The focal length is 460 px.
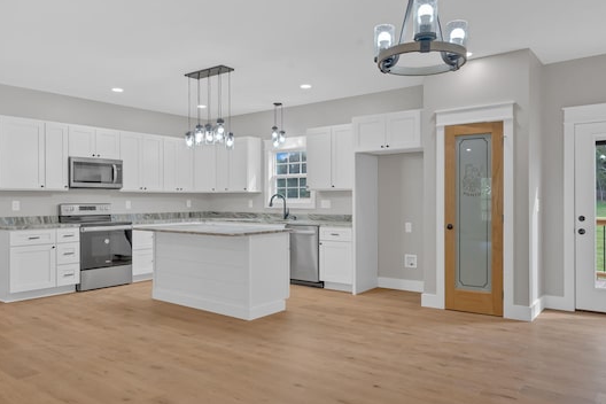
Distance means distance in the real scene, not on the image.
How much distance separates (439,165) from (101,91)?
4.46m

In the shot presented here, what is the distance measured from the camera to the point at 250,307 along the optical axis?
175 inches

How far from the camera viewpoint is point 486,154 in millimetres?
4700

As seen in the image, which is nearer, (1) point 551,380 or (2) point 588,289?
(1) point 551,380

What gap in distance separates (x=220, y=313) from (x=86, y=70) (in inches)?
122

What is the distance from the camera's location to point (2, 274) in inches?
212

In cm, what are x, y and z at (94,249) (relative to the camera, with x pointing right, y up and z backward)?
(-277, -63, -611)

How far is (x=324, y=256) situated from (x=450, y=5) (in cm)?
359

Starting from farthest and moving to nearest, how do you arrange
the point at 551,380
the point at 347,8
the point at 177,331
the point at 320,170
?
the point at 320,170
the point at 177,331
the point at 347,8
the point at 551,380

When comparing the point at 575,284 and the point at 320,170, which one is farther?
the point at 320,170

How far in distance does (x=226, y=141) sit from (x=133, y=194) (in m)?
2.70

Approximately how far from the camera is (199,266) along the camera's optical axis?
492cm

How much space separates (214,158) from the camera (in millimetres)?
7736

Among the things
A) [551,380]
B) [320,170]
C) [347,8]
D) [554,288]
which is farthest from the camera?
[320,170]

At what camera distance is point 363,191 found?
236 inches

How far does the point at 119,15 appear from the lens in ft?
12.0

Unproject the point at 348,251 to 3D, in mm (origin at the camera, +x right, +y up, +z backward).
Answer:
(590, -649, -5931)

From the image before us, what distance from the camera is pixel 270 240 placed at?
4648 mm

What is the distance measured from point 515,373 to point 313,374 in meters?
1.38

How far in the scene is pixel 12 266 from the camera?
5.32 metres

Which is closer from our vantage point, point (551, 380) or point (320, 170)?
point (551, 380)

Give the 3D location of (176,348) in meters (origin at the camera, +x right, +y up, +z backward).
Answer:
(-1.02, -1.18, -3.68)

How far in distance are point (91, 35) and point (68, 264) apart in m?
3.08
